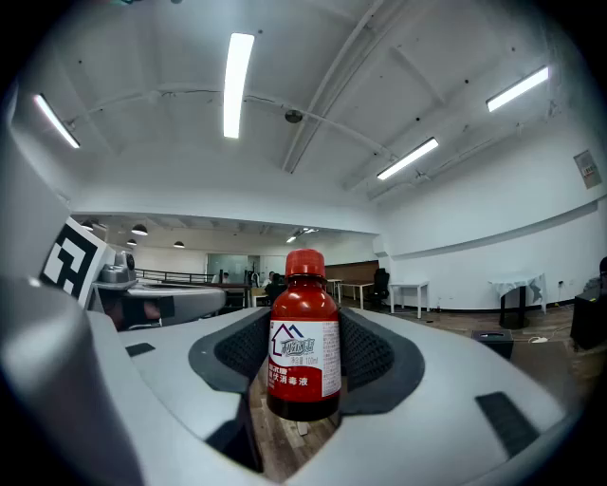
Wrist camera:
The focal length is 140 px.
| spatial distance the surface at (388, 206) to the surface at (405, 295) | 2.6 m. |
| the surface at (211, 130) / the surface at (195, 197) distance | 1.3 m. |
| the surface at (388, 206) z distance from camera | 3.9 m. |
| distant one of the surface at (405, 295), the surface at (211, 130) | The surface at (405, 295). |
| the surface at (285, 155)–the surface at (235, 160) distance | 1.1 m. |
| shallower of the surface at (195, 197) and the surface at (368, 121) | The surface at (368, 121). |
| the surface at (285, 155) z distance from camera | 2.9 m. |
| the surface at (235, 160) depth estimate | 2.8 m. |
